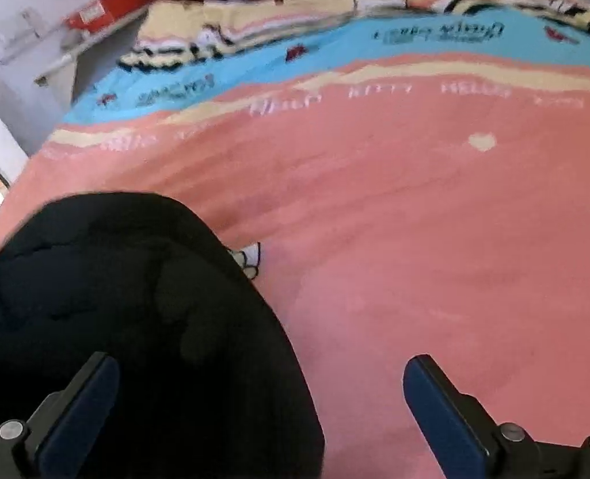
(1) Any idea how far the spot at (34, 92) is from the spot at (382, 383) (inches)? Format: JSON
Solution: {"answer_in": 50.1}
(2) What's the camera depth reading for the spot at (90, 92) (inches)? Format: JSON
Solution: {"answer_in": 31.7}
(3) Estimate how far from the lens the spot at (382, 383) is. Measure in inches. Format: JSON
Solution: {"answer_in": 8.1}
